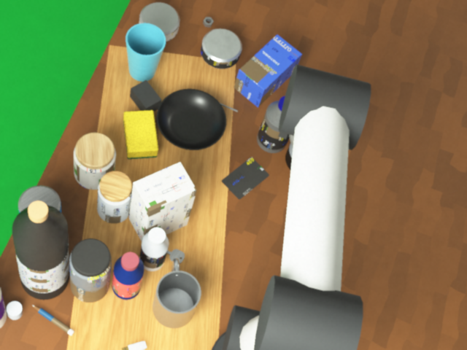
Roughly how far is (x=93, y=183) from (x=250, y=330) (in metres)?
0.535

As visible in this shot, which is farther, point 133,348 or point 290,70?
point 290,70

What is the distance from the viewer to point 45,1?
9.875 feet

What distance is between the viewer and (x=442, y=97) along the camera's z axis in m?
1.947

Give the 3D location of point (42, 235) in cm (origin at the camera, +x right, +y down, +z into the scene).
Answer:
(-29.7, 9.4, 138.8)

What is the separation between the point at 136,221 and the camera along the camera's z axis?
1661 millimetres

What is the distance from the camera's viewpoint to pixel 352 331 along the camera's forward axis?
1.012 metres

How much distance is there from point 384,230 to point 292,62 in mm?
393

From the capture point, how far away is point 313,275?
1.055 meters

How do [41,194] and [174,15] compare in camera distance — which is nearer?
[41,194]

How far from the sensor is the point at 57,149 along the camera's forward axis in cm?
175.1

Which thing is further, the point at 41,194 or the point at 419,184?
the point at 419,184

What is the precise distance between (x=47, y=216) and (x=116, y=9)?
1786 mm

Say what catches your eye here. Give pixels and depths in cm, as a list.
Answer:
- mug [176, 297]: 165.2 cm
- box [267, 71]: 182.0 cm

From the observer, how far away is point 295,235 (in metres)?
1.098

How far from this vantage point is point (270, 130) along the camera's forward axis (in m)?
1.748

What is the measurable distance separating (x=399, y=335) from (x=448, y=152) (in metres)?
0.429

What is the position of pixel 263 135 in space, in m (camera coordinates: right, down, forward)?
(0.059, -0.080, 1.784)
